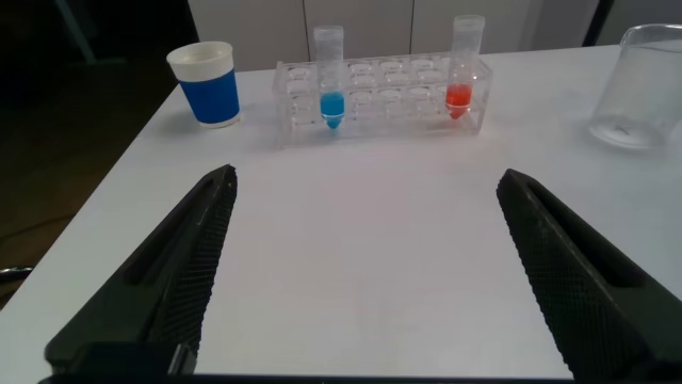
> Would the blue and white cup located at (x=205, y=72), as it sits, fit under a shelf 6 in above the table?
yes
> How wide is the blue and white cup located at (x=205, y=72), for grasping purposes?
2.6 in
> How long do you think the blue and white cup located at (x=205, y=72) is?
4.2 in
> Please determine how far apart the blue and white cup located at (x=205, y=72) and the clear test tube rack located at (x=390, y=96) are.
8.6 in
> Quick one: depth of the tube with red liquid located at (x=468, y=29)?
13.5 in
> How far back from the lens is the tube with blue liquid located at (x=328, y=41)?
14.0 in
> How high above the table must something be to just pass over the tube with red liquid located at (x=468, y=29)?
4.8 in
